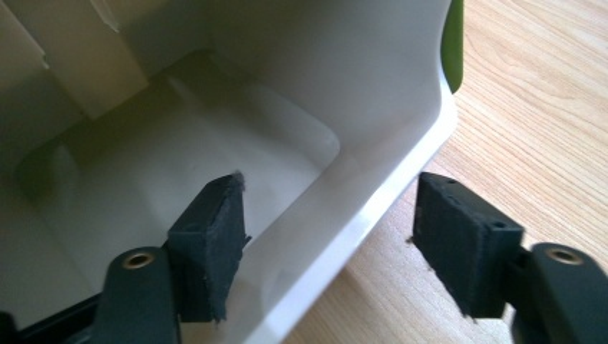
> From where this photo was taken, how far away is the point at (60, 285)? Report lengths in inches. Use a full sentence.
The camera sees the point at (60, 285) at a depth of 5.0 inches.
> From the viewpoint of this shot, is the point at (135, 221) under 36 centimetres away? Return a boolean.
True
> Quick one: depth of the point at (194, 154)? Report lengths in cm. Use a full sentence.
The range from the camera to the point at (194, 154) is 17.1 centimetres.
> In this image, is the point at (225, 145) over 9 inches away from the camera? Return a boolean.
False
